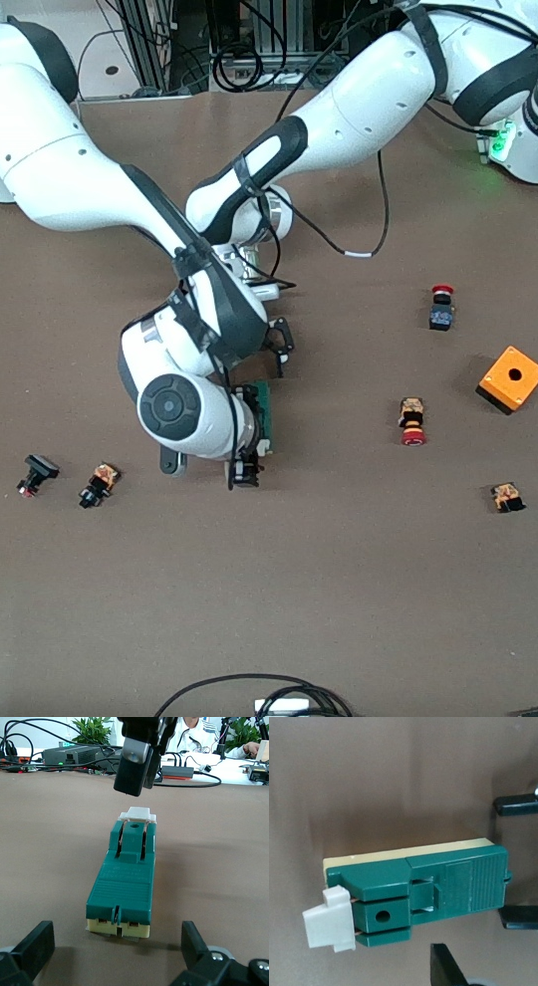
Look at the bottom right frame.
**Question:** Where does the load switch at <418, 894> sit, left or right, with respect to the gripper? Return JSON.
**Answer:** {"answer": "right"}

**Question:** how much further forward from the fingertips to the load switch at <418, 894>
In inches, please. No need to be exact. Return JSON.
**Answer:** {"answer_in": 1}

